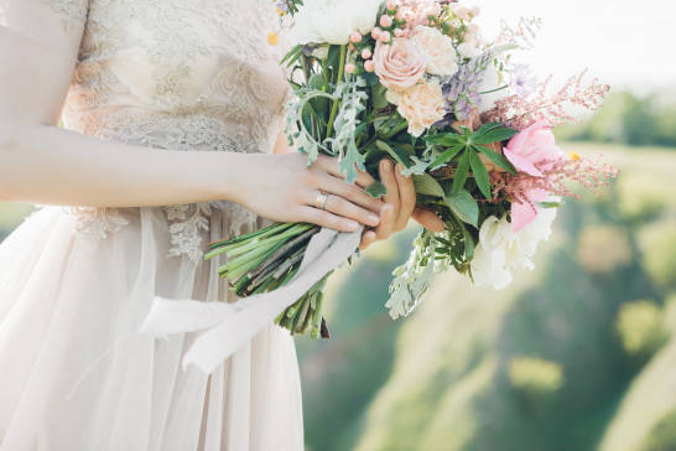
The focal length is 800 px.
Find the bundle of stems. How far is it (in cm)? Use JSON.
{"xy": [274, 271], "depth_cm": 89.6}
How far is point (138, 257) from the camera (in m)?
0.953
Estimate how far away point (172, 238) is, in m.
0.959
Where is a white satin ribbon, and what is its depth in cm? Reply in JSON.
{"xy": [244, 310], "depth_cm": 82.5}
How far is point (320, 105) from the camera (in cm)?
89.9
